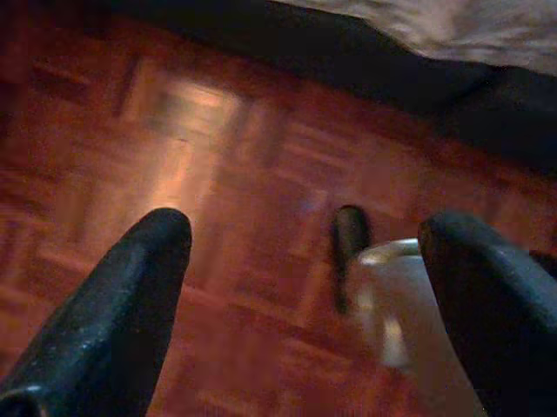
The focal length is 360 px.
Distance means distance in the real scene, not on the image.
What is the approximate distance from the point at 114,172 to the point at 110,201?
5.5 cm

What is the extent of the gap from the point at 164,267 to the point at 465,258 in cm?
6.7

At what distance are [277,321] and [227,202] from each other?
0.244 m

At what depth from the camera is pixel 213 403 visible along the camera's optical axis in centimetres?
67.6

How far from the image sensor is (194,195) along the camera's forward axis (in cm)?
66.8

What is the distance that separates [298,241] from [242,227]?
109 millimetres

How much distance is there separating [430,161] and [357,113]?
0.163 meters

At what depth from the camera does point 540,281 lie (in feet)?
0.212

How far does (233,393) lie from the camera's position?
0.676 meters

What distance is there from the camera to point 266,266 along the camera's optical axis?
669 millimetres

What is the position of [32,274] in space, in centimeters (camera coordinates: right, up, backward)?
(-47.0, -13.5, -66.3)

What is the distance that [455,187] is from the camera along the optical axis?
0.660 metres

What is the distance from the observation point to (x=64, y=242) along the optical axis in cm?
66.3

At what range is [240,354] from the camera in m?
0.673

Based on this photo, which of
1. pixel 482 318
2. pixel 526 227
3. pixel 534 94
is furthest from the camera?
pixel 526 227

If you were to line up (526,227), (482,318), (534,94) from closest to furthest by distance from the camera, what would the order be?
(482,318), (534,94), (526,227)

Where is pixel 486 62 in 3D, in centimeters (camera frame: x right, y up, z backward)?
(23.3, 16.0, -40.3)

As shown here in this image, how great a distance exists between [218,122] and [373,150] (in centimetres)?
29.4

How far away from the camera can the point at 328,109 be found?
2.178 feet

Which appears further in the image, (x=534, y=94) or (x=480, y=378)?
(x=534, y=94)

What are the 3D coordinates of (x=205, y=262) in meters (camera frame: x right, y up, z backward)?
(-0.144, -0.112, -0.669)

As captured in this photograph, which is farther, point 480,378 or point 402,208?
point 402,208

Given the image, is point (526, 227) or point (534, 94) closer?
point (534, 94)
